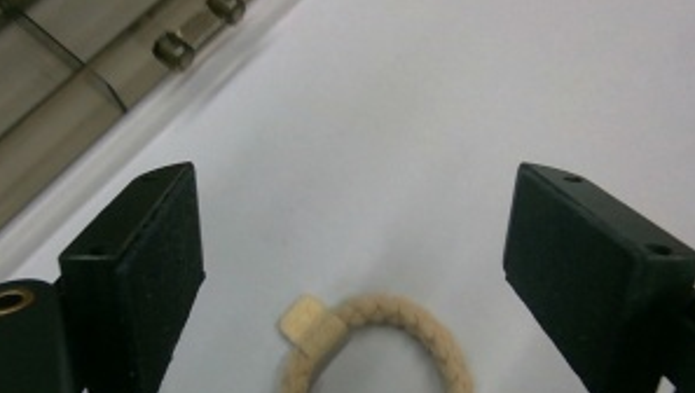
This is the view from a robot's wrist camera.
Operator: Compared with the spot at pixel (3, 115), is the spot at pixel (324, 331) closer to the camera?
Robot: yes
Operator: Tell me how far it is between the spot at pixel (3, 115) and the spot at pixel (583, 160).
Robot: Roughly 0.203 metres in a straight line.
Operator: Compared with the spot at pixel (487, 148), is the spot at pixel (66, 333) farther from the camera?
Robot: no
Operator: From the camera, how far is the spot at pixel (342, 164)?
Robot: Its depth is about 0.173 metres.
